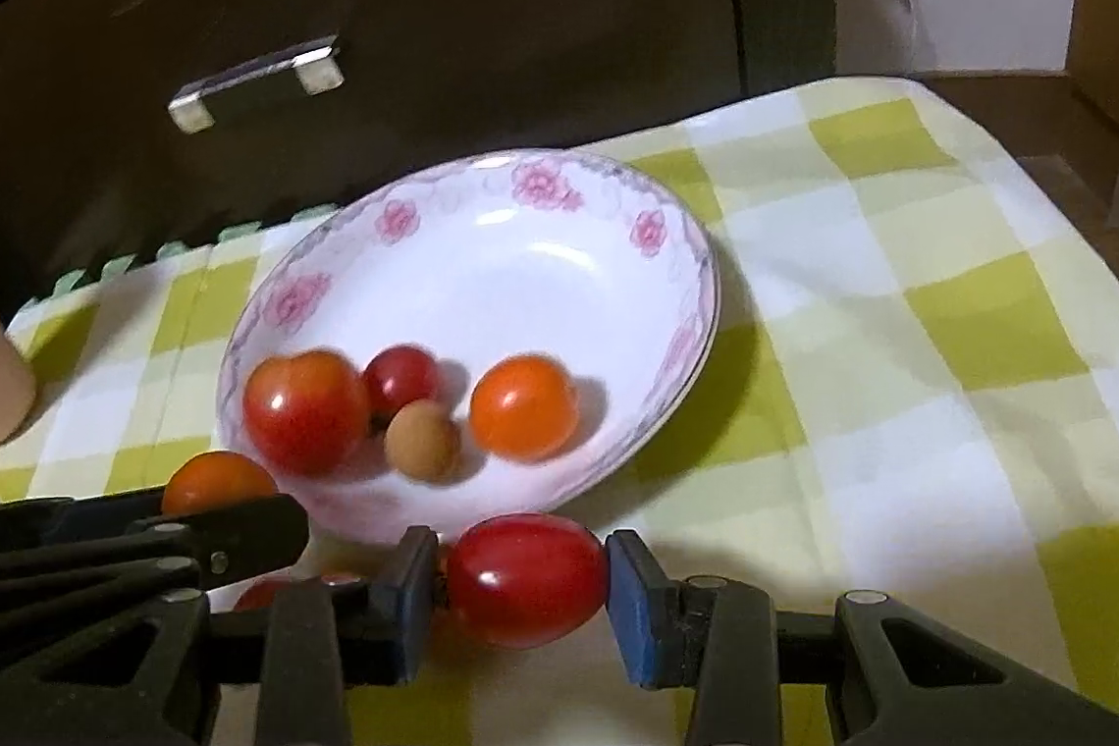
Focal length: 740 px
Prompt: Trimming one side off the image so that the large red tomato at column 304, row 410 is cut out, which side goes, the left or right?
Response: Left

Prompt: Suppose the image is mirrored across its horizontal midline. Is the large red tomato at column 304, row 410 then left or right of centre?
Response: Left

